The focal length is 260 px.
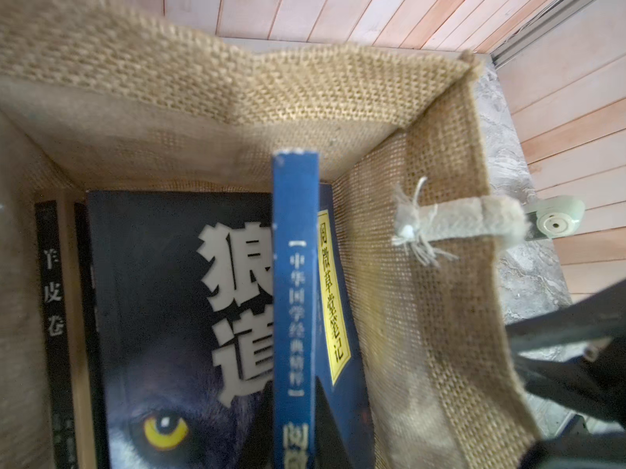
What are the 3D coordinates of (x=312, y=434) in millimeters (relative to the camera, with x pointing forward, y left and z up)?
(60, 0, -44)

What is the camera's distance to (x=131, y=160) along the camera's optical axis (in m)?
0.11

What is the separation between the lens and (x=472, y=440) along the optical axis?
115 mm

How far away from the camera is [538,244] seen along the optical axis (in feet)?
1.98

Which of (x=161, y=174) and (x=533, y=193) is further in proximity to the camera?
(x=533, y=193)

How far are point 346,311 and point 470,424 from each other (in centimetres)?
7.6

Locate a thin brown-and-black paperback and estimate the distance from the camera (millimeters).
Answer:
(55,304), 102 millimeters

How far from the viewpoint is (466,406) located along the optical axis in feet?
0.38

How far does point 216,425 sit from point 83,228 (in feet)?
0.36

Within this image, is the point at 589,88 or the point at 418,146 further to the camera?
the point at 589,88

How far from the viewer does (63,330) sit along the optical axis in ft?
0.33

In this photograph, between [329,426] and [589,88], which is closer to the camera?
[329,426]

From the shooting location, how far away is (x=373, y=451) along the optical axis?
162 mm

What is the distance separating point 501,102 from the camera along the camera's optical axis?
62.6 cm

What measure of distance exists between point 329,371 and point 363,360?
0.03 metres

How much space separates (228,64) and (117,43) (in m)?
0.03

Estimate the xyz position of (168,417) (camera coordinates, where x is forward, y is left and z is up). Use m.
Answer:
(0.114, 0.067, -0.079)

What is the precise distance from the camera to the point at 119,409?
4.14 inches

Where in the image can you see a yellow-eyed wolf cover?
[166, 325]
